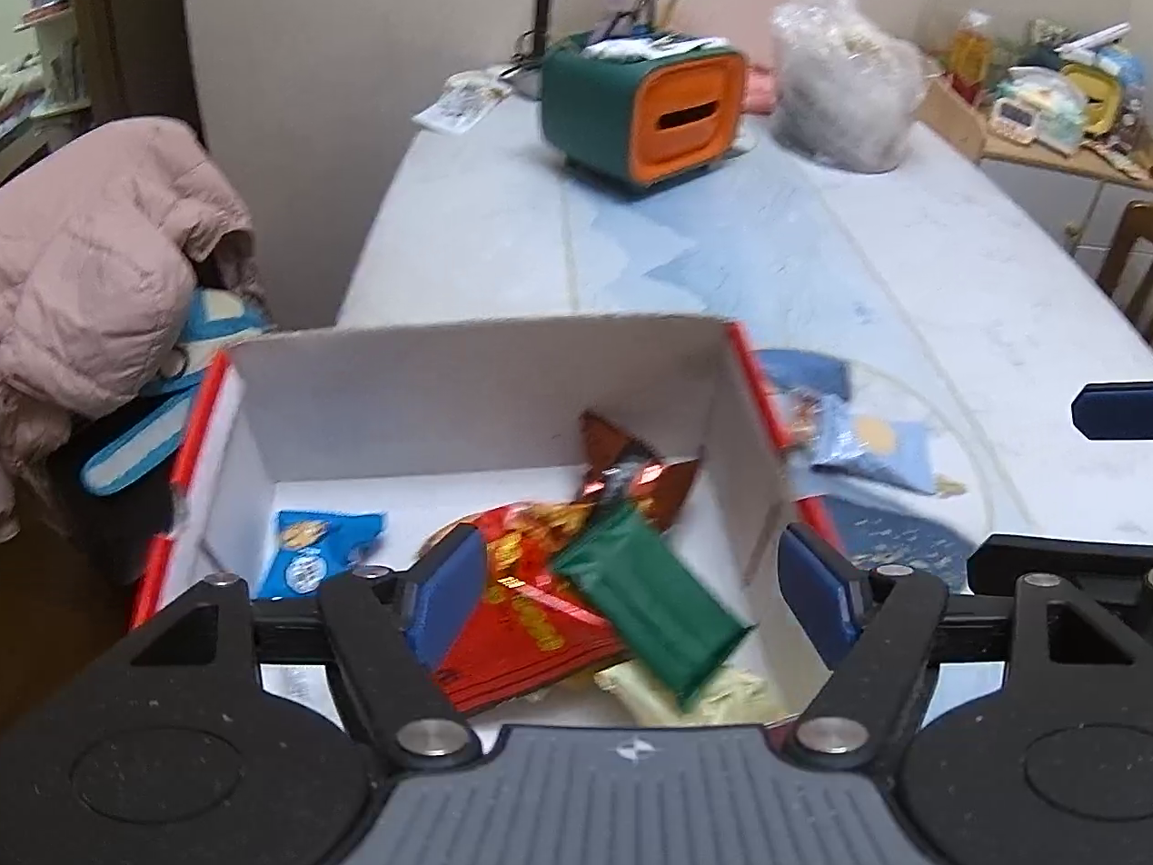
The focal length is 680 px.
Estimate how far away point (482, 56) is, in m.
1.037
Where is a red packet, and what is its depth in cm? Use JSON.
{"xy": [523, 605], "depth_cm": 26.8}
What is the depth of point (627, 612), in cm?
27.2
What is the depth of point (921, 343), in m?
0.547
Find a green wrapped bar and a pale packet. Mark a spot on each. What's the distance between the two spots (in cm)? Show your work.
Green wrapped bar: at (655, 610), depth: about 27.4 cm
Pale packet: at (731, 699), depth: about 26.7 cm
Gap across the image: about 5.2 cm
Depth gap = 27.4 - 26.7 = 0.7 cm
Distance = sqrt(gap across the image^2 + depth gap^2) = sqrt(5.2^2 + 0.7^2) = 5.2 cm
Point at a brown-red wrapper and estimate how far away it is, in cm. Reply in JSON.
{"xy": [632, 473], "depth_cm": 34.1}
